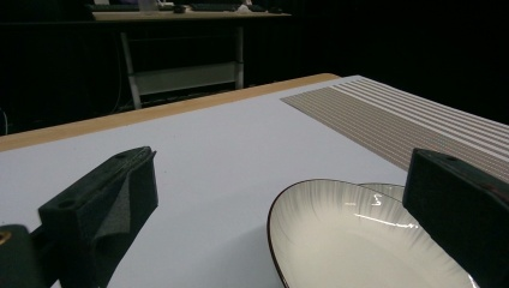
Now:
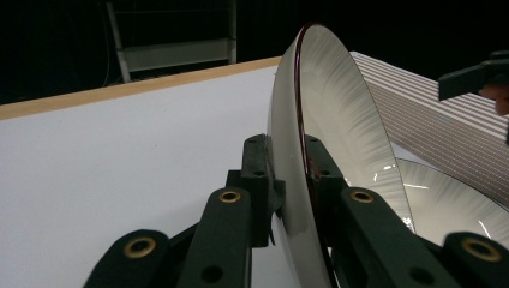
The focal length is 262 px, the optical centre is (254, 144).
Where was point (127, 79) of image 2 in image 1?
[138, 103]
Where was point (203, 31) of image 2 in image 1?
[211, 56]
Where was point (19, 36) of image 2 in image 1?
[39, 64]
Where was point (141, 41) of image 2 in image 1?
[151, 66]
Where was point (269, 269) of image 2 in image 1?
out of view
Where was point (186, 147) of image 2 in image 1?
[194, 173]
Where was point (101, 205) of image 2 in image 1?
hidden
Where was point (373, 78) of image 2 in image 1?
[377, 102]
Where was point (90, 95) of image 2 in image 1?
[103, 122]
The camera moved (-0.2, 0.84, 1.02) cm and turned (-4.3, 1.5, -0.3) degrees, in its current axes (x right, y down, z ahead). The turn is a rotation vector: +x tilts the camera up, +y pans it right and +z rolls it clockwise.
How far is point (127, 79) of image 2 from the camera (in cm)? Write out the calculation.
Match in image 1: (138, 103)
Lens distortion: small
Without the rotation = (138, 103) rotated by (4.3, -1.5, 0.3) degrees = (128, 81)
Shift in y = 81 − 79 = 2 px, too small to triangulate
Depth by eye ≈ 160.3 cm
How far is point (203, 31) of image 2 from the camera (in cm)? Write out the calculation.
Match in image 1: (211, 56)
Lens distortion: small
Without the rotation = (211, 56) rotated by (4.3, -1.5, 0.3) degrees = (203, 33)
Shift in y = 33 − 31 = 2 px, too small to triangulate
Depth by eye ≈ 175.1 cm
